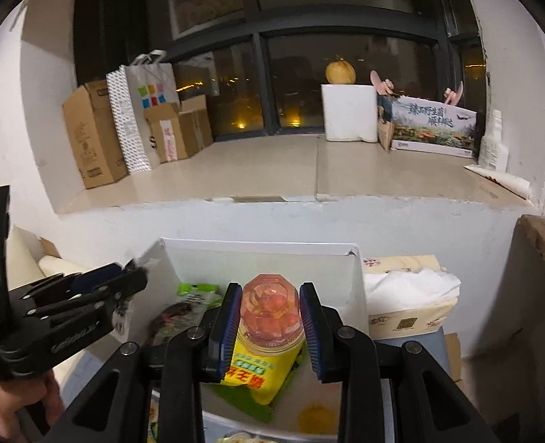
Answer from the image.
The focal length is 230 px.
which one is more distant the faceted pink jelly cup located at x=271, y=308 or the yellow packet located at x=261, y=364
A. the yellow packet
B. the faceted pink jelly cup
A
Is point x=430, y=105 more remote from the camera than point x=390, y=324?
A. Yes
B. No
A
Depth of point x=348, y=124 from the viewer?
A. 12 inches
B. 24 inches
B
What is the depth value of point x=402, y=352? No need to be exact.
2 inches.
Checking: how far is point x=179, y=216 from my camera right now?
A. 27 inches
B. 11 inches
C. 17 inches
C
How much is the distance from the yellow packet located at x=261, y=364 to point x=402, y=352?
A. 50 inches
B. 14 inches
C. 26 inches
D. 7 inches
D
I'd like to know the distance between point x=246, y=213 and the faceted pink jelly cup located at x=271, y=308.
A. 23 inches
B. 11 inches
B
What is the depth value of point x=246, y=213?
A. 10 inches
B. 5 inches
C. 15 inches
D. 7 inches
C
